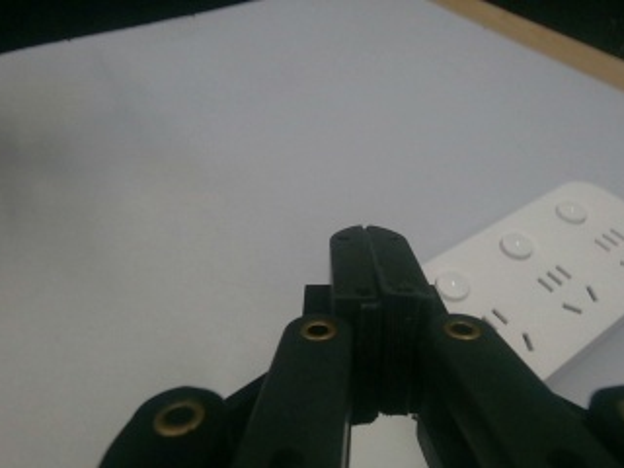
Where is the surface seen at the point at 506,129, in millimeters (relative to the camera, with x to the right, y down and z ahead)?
(150, -81, 323)

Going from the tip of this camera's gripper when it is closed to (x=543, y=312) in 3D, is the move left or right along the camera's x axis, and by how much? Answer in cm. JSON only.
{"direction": "right", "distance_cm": 8.8}

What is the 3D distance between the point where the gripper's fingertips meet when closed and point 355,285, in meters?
0.034

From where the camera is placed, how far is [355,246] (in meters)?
0.089

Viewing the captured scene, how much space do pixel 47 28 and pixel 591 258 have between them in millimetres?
570

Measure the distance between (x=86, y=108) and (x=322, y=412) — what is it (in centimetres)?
37.5

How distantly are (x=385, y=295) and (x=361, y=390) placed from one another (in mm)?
18

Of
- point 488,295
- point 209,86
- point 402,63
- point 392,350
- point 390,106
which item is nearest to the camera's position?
point 392,350

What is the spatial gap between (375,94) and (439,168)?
4.15 inches

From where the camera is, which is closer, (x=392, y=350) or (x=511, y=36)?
(x=392, y=350)

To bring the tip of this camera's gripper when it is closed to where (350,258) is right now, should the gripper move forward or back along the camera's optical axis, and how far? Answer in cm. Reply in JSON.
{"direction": "back", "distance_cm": 2.7}

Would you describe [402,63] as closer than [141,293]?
No

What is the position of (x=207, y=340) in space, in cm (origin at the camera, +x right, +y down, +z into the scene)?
(-5.1, 5.2, 20.8)

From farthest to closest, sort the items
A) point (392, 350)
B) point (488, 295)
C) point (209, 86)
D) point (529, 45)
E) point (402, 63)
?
point (529, 45) > point (402, 63) > point (209, 86) > point (488, 295) > point (392, 350)

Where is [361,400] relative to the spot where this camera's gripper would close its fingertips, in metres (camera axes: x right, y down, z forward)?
(-0.002, 0.024, -0.036)

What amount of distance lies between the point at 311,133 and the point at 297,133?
0.010m

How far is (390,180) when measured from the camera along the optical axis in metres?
0.285

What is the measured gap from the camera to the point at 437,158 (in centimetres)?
30.0

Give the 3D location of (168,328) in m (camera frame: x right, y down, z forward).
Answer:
(-0.071, 0.047, 0.212)

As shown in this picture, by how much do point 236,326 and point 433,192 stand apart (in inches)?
6.00

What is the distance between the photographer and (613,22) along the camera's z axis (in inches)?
66.50

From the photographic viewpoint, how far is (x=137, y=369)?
198mm

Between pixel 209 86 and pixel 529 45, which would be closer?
pixel 209 86

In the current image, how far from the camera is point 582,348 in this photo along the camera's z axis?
0.167 metres

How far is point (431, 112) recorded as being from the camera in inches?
13.39

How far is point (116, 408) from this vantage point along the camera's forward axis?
0.186m

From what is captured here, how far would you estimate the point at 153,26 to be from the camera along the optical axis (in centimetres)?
46.4
